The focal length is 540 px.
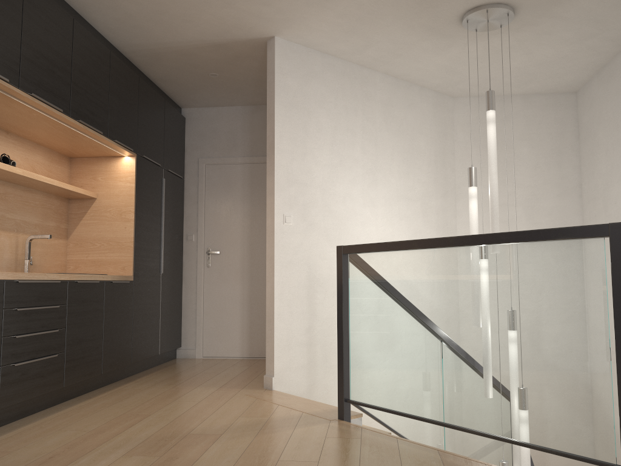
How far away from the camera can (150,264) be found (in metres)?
4.89

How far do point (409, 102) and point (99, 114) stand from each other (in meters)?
2.80

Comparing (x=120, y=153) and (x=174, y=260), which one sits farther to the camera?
(x=174, y=260)

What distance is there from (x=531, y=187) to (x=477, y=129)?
0.80 meters

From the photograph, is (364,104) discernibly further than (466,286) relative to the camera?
Yes

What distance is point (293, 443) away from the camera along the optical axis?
263 cm

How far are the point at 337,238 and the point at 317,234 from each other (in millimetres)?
215

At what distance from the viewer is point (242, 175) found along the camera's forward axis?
5.77 metres

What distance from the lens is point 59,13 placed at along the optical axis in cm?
351

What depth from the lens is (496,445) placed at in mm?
4008

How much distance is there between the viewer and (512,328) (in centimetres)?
231

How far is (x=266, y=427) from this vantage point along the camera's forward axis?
2932mm

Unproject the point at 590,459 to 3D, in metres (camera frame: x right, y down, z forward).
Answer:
(1.05, 0.85, 2.03)

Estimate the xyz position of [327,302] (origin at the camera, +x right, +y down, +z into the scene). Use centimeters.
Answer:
(13, 56, 433)

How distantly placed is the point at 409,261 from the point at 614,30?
9.28ft

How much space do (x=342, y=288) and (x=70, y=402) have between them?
1994 mm

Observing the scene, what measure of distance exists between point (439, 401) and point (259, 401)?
4.59 ft

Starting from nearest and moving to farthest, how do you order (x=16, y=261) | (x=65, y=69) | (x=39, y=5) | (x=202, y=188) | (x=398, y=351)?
(x=398, y=351) → (x=39, y=5) → (x=65, y=69) → (x=16, y=261) → (x=202, y=188)

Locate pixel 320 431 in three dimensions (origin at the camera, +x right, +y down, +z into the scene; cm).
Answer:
(5, 105, 286)

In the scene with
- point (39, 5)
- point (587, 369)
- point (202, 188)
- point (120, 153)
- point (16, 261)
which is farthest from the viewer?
point (202, 188)

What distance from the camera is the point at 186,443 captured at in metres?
2.65

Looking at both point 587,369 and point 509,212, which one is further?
point 509,212

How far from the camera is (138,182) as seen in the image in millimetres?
4670
